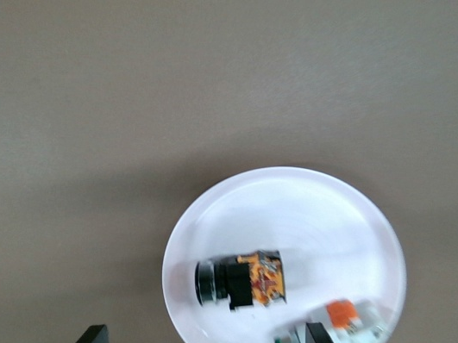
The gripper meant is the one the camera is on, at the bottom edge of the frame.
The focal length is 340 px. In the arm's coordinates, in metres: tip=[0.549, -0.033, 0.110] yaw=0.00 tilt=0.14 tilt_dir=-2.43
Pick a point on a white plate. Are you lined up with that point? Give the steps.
White plate: pixel (336, 243)
Spot straight below the gripper: (228, 255)
Offset right in the image ≈ 0.085 m
Offset up in the image ≈ 0.010 m
Image right, in the arm's axes = (cos(yaw), sin(yaw)) = (cos(0.00), sin(0.00)) = (1.000, 0.000)
Image up, in the arm's axes = (-sin(yaw), cos(yaw)) = (0.000, 1.000)
Move = offset right × image right + offset up × image up = 0.085 × (1.000, 0.000) + 0.010 × (0.000, 1.000) = (0.085, 0.010) m
New position = tip + move = (0.549, -0.033) + (0.085, 0.010) = (0.634, -0.023) m
Length of the move = √(0.085² + 0.010²) = 0.086 m
Lined up (within 0.02 m)? 0.086 ≥ 0.02, so no
